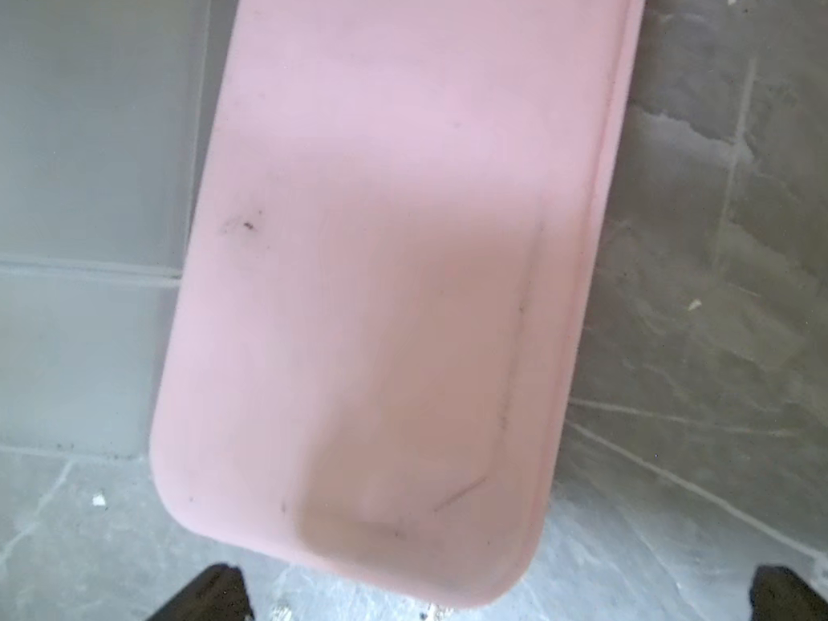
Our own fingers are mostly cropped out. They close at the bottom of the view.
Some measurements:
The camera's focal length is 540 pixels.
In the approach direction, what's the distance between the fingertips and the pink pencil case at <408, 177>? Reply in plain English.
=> The remaining forward travel before the fingers are even with the pink pencil case at <408, 177> is 5 centimeters.
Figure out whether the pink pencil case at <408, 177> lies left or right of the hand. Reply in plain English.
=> To center on the pink pencil case at <408, 177>, the arm must translate left.
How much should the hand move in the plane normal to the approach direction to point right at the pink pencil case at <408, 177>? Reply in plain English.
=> Aligning the claw with the pink pencil case at <408, 177> in the gripper's own frame takes 2 centimeters to the left and 6 centimeters up.
